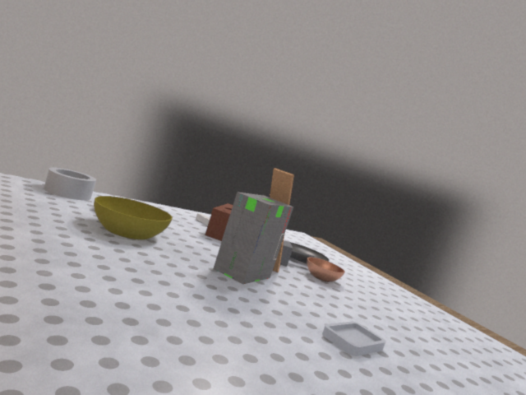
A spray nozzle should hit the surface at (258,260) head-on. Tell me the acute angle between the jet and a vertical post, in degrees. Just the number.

90

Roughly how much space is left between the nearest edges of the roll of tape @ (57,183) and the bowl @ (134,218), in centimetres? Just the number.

13.3

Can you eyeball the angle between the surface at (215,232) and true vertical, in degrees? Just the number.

0

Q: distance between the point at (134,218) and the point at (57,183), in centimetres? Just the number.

29.9

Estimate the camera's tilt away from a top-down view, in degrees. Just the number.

84

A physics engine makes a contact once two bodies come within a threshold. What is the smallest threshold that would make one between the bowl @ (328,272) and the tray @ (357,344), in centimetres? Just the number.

22.7

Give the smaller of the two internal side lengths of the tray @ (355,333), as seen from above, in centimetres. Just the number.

5.5

